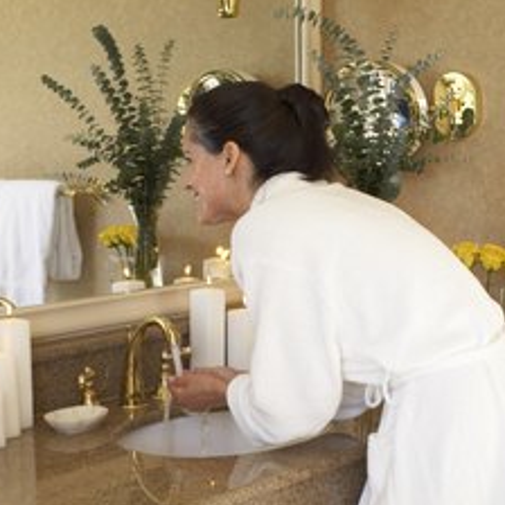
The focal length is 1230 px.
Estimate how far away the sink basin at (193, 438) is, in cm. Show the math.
Edges: (122, 447), (254, 438)
Physical span: about 24.7 cm
Span in pixels = sqrt((254 - 122)^2 + (447 - 438)^2) = 132 px
Depth = focal length * physical span / span in pixels = 1230 * 24.7 / 132 = 230.2 cm
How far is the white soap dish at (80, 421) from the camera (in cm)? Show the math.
Edges: (44, 423), (108, 409)
Physical span: about 11.8 cm
Span in pixels = sqrt((108 - 44)^2 + (423 - 409)^2) = 66 px
Depth = focal length * physical span / span in pixels = 1230 * 11.8 / 66 = 219.9 cm
